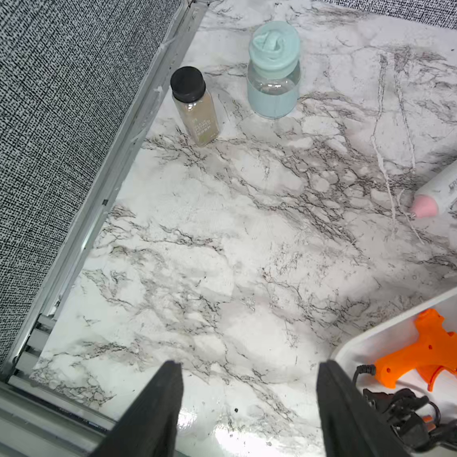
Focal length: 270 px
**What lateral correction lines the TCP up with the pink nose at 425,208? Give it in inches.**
right: 9.2

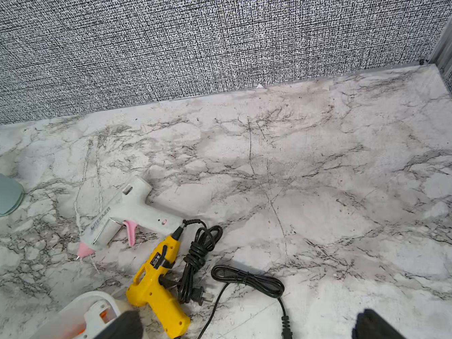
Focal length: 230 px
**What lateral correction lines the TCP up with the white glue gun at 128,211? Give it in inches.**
left: 8.4

